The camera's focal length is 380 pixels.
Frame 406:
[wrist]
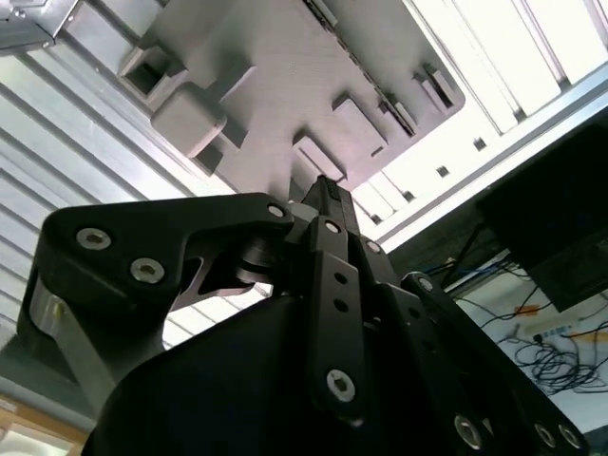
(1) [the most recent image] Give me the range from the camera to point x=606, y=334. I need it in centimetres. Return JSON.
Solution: {"estimate_cm": 139.9}
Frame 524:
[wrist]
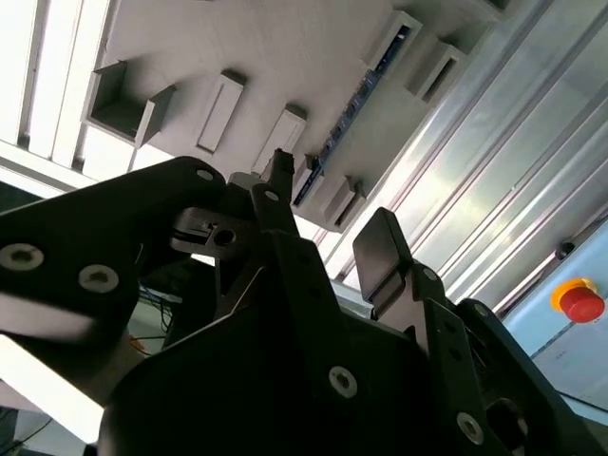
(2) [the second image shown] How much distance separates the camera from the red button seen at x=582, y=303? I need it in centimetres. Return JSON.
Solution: {"estimate_cm": 29.7}
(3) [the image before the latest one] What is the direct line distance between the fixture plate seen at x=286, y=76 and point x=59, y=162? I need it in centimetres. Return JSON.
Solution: {"estimate_cm": 23.9}
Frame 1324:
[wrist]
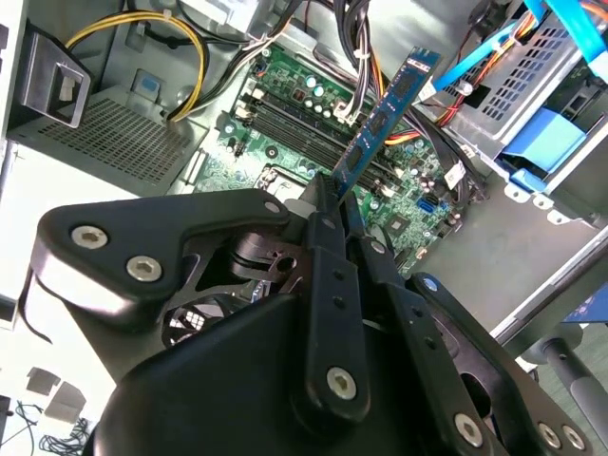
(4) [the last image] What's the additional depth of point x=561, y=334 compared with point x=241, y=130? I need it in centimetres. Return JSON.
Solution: {"estimate_cm": 14.0}
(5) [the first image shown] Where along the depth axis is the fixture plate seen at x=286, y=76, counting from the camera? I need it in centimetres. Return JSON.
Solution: {"estimate_cm": 30.9}
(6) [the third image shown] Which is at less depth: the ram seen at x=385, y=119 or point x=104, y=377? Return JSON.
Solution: {"estimate": "point x=104, y=377"}
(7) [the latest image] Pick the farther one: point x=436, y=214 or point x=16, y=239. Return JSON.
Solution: {"estimate": "point x=436, y=214"}
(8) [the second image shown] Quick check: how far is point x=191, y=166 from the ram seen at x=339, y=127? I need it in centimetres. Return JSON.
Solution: {"estimate_cm": 16.7}
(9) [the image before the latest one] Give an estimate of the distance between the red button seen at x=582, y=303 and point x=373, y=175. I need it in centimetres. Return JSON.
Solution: {"estimate_cm": 19.7}
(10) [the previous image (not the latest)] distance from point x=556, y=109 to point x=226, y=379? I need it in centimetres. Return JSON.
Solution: {"estimate_cm": 30.3}
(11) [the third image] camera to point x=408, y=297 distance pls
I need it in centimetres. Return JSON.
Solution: {"estimate_cm": 10.2}
